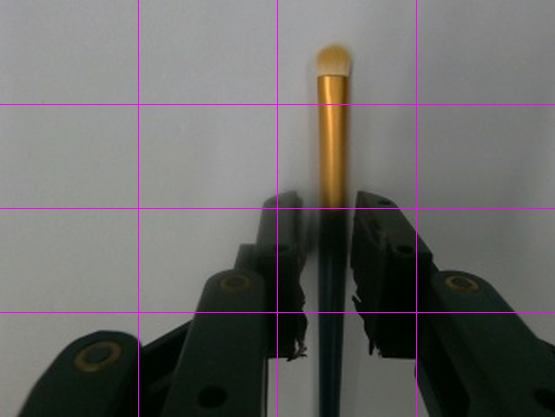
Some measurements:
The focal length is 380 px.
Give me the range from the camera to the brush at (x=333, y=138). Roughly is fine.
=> ~10 centimetres
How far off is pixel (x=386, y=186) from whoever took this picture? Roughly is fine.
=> ~11 centimetres
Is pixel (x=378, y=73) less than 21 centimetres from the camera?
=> Yes
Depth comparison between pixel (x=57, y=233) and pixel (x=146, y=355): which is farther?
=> Pixel (x=57, y=233)
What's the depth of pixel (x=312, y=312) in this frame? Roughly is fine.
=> ~10 centimetres
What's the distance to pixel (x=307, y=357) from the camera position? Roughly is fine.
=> ~11 centimetres
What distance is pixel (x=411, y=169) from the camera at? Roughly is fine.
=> ~11 centimetres
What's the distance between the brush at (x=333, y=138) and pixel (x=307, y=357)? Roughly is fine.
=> ~6 centimetres
